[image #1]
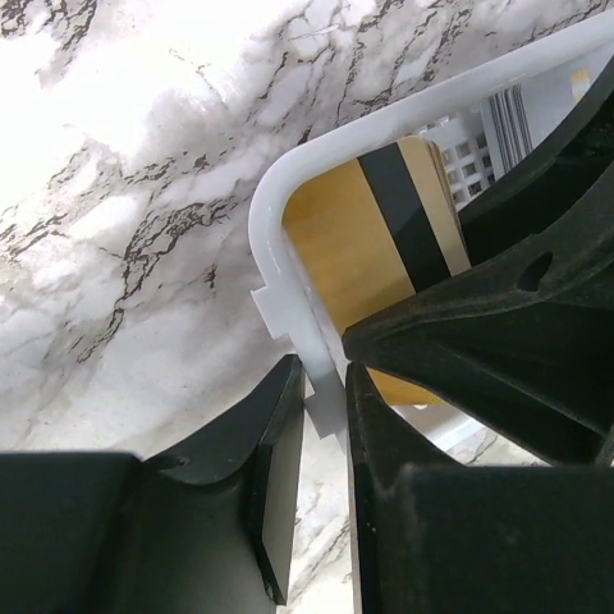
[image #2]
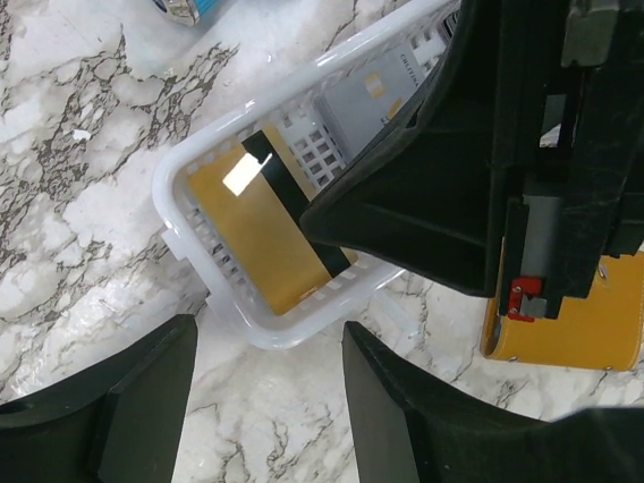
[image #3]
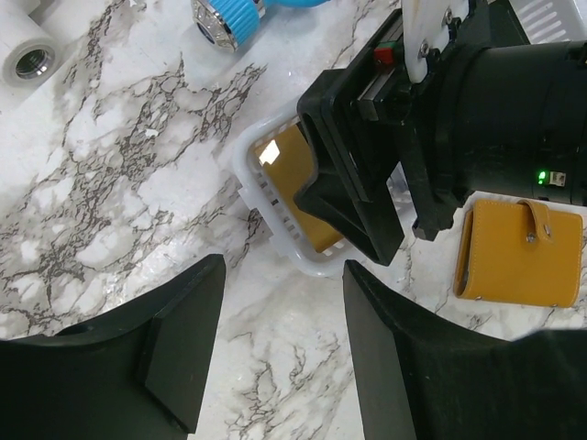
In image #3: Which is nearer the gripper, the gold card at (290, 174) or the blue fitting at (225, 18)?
The gold card.
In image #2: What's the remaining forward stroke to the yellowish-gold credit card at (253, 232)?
About 8.3 cm, forward only.
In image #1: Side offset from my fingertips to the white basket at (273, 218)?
Maybe 1.1 cm to the left.
